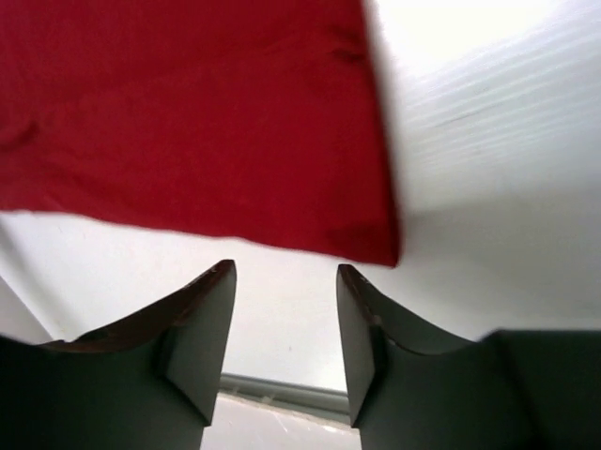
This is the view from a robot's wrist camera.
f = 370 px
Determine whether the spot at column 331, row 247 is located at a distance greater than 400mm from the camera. No.
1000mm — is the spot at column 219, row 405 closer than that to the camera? Yes.
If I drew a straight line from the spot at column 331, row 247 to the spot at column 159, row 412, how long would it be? ~143mm.
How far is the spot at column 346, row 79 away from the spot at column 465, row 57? ~45mm.
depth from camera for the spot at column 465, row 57 ~126mm.
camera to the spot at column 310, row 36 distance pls ~149mm.
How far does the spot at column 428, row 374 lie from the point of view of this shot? ~49mm.
